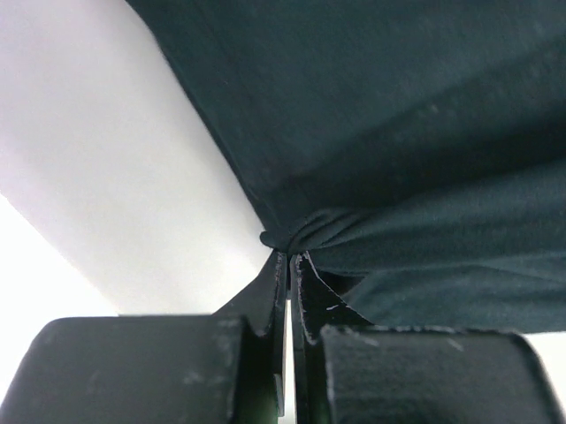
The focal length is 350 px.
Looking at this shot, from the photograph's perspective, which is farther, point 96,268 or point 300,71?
point 96,268

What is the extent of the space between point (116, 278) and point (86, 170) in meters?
0.09

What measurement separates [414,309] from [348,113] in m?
0.12

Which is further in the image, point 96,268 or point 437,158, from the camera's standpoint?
point 96,268

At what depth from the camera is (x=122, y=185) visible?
19.8 centimetres

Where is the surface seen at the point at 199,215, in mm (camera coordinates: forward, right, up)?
(194, -50, -1)

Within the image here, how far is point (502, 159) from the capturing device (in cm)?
14.1

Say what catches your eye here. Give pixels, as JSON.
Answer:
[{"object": "pinched cloth", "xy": [292, 234]}]

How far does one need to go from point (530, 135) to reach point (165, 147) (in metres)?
0.16

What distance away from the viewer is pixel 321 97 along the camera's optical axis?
0.15 meters

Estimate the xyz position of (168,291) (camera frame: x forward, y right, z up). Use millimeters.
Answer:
(242, -84, -55)

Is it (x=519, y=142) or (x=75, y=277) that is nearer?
(x=519, y=142)

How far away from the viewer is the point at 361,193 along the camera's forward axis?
6.28 inches

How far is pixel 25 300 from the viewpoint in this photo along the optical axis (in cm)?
28.4

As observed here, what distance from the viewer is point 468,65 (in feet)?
0.42

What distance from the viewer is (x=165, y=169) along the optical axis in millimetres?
182

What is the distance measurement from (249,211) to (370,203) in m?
0.06

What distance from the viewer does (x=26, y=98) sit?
0.18 m
